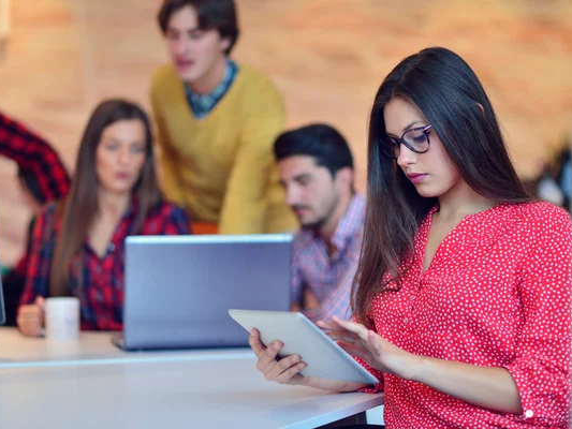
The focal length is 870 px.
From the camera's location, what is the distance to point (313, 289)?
3298 millimetres

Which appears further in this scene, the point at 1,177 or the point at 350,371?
the point at 1,177

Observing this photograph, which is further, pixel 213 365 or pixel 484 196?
pixel 213 365

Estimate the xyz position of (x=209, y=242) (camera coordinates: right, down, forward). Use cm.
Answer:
(-21, 8, 235)

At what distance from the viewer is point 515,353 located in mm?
1552

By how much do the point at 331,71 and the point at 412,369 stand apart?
3.05m

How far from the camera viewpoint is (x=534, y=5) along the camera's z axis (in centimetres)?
452

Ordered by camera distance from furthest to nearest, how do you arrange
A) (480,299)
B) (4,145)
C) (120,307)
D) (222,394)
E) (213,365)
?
(4,145)
(120,307)
(213,365)
(222,394)
(480,299)

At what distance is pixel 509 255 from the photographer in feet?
5.15

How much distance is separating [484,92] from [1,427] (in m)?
1.08

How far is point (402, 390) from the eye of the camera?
1708 millimetres

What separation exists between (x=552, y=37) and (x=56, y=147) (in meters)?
2.58

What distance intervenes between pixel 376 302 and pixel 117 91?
2849mm

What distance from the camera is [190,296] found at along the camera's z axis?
237 centimetres

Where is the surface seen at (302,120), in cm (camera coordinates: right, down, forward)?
(8, -47, 434)

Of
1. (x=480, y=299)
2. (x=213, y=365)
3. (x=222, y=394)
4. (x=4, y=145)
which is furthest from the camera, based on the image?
(x=4, y=145)

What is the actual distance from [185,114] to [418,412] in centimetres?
261

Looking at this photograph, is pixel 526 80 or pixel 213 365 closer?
pixel 213 365

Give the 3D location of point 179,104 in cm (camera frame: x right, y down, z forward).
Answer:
(-50, -51, 407)

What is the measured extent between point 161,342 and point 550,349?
123 cm

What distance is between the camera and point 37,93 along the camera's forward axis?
430cm

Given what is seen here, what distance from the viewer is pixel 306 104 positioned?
436 cm

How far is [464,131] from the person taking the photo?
163 centimetres
